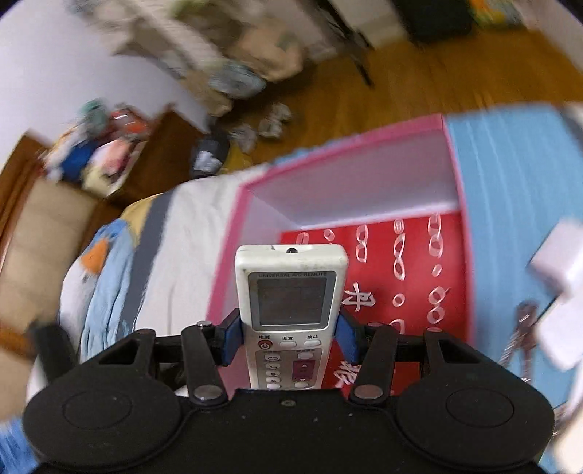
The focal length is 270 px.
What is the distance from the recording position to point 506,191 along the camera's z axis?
0.195 metres

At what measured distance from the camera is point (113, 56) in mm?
1003

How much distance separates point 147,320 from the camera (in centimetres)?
52.6

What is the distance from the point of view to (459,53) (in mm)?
794

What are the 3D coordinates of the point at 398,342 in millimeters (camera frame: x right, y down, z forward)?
(39, 31, 87)

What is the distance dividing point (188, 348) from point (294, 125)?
4.418ft

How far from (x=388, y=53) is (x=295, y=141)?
0.732 m

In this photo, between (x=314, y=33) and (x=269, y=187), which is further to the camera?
(x=314, y=33)

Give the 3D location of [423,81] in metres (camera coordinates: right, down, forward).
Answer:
(0.579, -0.735, 0.868)

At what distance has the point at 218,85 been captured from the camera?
1.263m

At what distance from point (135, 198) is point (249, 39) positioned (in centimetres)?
91.1

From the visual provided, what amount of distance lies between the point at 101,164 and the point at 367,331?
109.8 centimetres

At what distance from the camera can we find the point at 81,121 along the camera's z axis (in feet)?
2.703

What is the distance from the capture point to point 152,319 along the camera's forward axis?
51.4 cm

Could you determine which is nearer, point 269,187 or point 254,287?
point 254,287

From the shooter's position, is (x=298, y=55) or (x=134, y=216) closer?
(x=134, y=216)

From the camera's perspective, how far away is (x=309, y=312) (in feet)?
0.381
